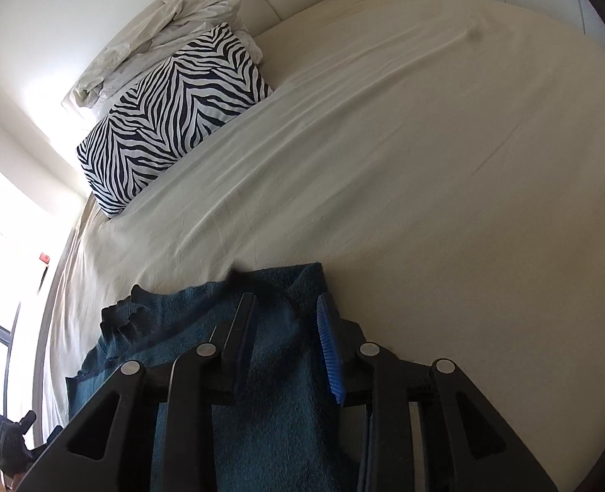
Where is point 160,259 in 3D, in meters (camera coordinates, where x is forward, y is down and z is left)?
(0.340, 0.022, 0.211)

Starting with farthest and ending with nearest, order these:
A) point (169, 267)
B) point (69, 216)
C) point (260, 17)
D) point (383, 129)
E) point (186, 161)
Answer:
point (69, 216) → point (260, 17) → point (186, 161) → point (169, 267) → point (383, 129)

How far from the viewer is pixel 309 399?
14.1 centimetres

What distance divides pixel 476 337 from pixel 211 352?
14.2cm

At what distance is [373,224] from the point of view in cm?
19.0

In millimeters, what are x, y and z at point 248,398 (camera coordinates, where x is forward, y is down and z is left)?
(160, 111, 37)

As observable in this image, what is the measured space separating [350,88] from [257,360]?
343 mm

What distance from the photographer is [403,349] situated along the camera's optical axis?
14.0cm

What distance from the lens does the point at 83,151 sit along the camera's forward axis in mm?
548

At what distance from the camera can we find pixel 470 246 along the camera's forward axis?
14.6 centimetres

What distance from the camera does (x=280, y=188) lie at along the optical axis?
270 mm

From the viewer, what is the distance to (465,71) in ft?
0.707

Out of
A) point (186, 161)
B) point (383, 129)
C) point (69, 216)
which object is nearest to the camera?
point (383, 129)

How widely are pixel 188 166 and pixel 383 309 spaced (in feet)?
1.579

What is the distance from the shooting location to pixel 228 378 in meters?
0.071

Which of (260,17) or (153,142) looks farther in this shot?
(260,17)

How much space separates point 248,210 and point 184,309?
0.132m

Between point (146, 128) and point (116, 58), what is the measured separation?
0.340m

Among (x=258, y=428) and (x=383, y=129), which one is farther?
(x=383, y=129)

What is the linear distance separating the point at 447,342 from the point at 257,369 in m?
0.129

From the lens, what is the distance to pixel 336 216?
0.690 feet

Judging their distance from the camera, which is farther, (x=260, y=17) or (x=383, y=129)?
(x=260, y=17)

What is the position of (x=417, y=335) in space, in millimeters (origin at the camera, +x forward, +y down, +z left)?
(139, 55, -71)
